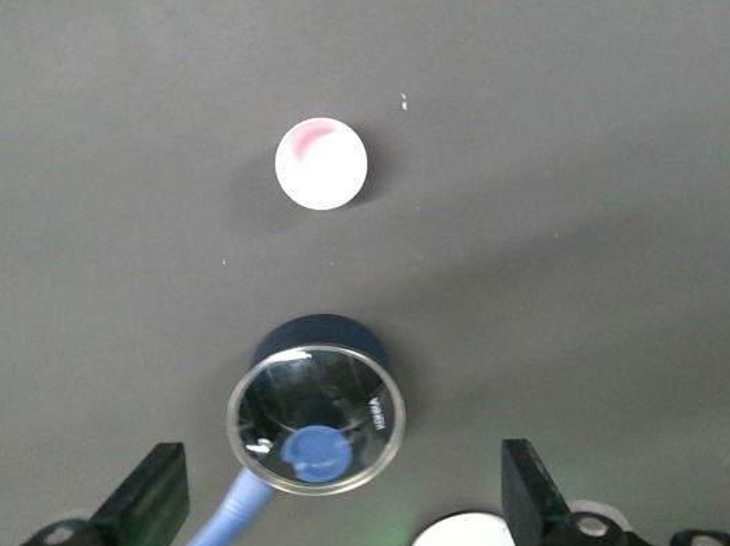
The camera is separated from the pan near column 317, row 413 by 52 centimeters.
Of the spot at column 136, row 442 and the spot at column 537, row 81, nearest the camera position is the spot at column 537, row 81.
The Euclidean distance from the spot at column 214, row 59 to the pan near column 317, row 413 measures 34 centimeters.
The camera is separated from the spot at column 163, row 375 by 59 centimeters.
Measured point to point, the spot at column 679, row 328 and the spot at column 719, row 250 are 10 centimeters apart.
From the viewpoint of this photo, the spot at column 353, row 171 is 47 centimeters away.
